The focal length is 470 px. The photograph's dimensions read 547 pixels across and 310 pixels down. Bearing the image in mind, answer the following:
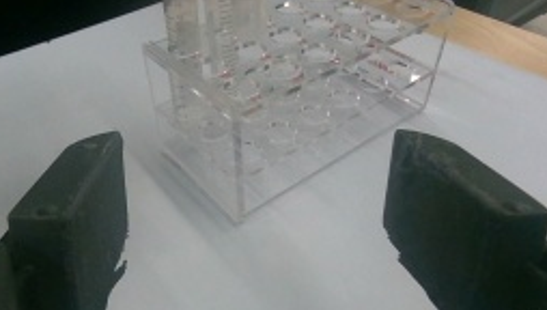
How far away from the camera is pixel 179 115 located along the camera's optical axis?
249 millimetres

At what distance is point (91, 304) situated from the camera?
0.07 metres

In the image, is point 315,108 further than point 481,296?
Yes

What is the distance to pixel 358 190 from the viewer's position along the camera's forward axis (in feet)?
0.86

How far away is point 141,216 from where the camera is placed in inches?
9.71

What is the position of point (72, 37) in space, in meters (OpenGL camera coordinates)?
(-0.178, 0.104, -0.399)

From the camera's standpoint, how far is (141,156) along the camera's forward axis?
28.3cm

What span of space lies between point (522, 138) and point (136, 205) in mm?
232

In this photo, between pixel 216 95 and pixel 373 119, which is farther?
pixel 373 119

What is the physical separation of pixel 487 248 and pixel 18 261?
73mm

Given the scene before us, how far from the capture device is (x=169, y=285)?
0.704ft

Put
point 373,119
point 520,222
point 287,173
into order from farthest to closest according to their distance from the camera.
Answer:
1. point 373,119
2. point 287,173
3. point 520,222

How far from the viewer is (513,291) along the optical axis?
0.08 meters

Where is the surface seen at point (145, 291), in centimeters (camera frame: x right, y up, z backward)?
(-6.0, -6.4, -21.1)

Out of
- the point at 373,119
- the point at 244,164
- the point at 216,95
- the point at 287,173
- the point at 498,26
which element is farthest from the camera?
the point at 498,26

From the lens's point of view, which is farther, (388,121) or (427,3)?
(388,121)

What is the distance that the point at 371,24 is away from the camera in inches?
10.28

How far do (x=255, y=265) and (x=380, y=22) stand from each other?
0.485 ft

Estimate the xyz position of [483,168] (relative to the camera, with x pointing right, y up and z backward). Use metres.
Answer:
(0.038, -0.003, -0.089)

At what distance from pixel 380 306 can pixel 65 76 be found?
28.4 cm

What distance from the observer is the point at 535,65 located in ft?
1.32

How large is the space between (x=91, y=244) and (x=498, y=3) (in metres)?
1.70

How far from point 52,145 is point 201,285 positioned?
14.8 centimetres
